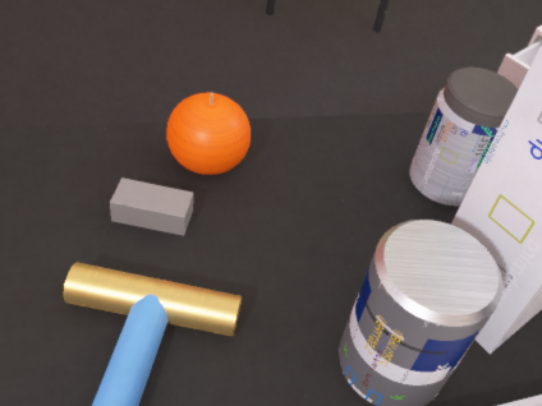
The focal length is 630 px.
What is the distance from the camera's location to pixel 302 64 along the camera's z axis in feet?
6.529

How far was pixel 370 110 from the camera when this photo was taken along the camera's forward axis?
1.873m

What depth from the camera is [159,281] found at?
0.416 metres

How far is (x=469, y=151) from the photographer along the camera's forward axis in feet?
1.574

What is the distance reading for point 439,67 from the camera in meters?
2.087

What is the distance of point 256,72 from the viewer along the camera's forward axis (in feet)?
6.331

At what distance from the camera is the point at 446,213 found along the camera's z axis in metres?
0.526

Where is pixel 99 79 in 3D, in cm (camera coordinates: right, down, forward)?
(-48.0, -34.7, 180.7)

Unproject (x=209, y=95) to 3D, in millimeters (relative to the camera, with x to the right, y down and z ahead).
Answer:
(-48, -85, 499)

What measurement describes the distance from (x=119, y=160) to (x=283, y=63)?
1.523 m

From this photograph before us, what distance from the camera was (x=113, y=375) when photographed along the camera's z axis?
0.369m

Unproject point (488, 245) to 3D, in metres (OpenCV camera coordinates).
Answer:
(0.141, 0.028, 0.395)

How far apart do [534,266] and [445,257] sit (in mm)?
68

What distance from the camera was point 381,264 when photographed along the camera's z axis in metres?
0.339

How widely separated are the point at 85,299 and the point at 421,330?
0.214 m
